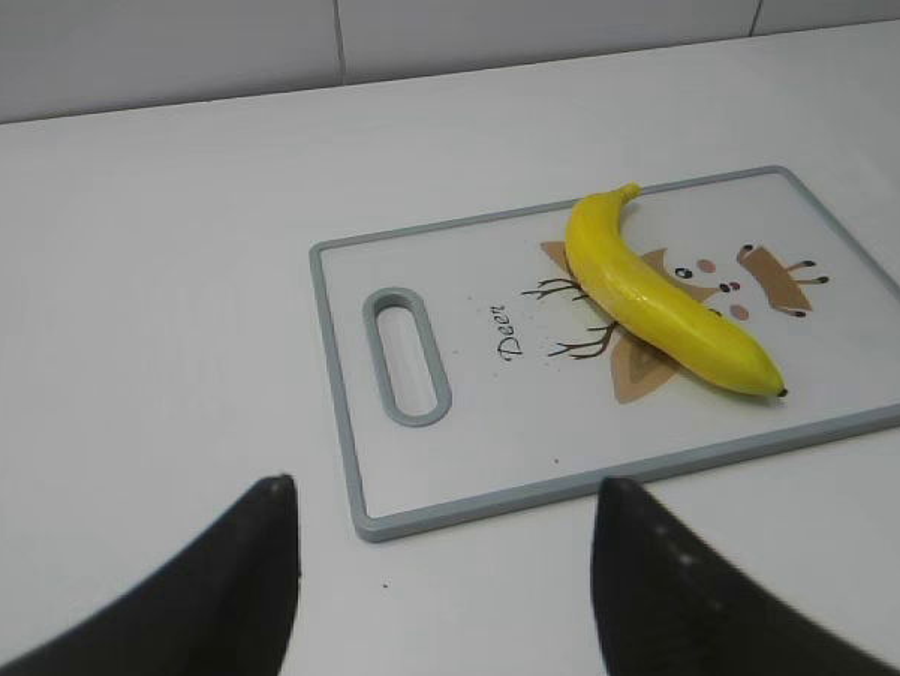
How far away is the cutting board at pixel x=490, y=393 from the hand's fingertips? Approximately 0.313m
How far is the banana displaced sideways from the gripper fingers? Right by 0.114m
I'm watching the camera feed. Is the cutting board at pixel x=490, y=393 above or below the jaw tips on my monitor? Above
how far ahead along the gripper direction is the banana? Approximately 0.319m
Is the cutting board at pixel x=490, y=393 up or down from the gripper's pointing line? Down
